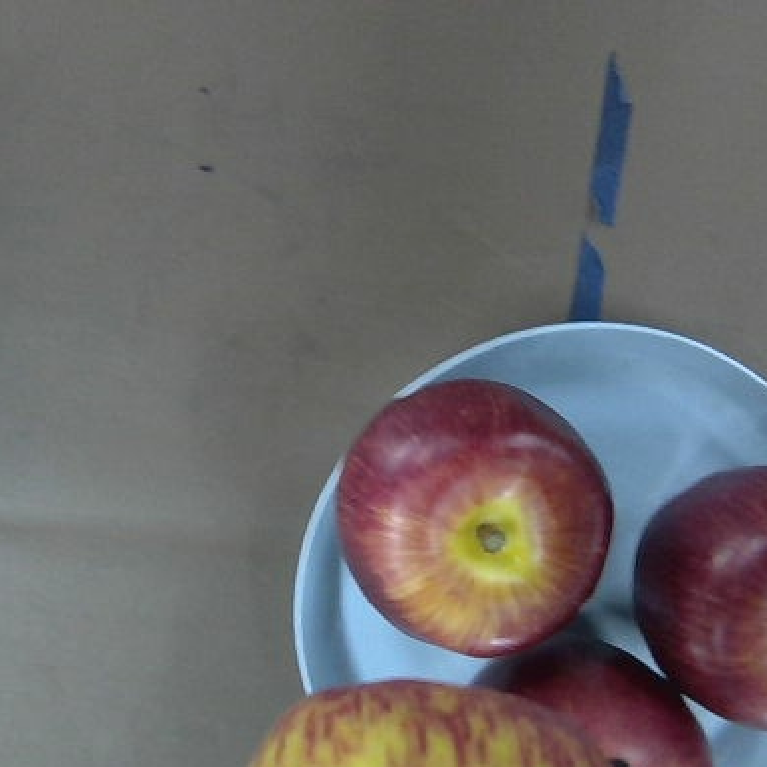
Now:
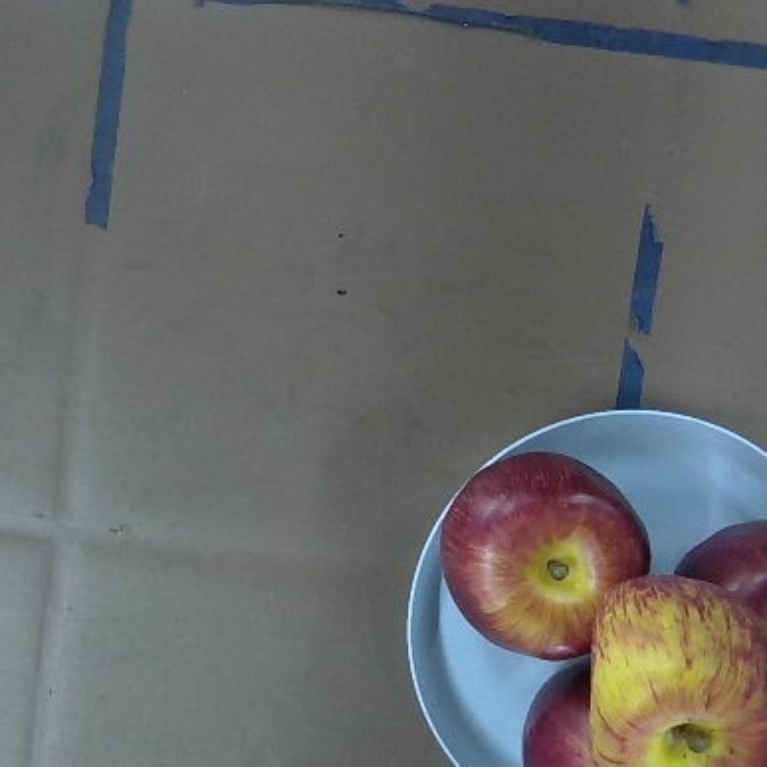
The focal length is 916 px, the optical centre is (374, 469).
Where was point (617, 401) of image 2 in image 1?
[570, 312]
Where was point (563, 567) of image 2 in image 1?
[499, 535]
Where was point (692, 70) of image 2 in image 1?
out of view
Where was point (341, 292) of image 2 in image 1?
[206, 168]
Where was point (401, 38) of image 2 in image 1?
out of view
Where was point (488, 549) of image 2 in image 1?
[395, 513]
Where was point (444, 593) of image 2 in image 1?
[344, 567]
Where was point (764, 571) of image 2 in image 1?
[765, 534]
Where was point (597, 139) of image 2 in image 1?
out of view
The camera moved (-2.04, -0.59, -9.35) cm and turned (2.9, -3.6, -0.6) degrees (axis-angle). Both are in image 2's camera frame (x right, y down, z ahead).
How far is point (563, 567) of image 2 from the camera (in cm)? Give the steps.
Same point in image 1: (499, 535)
Lens distortion: small
With the camera's turn undone = (499, 535) rotated by (-2.9, 3.6, 0.6) degrees = (558, 584)
Parallax in y = 584 - 567 = 17 px
Pixels from centre = 584 - 469 = 115 px
Depth = (focal length * move down - pixels from centre * move ahead) / parallax = (916 * (-0.59) - 115 * (-9.35)) / 17 = (-540.44 - (-1075.25)) / 17 = 534.81 / 17 = 31.5 cm
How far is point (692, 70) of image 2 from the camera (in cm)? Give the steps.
Same point in image 1: out of view, so can't triangulate
Depth ~ 38.0 cm
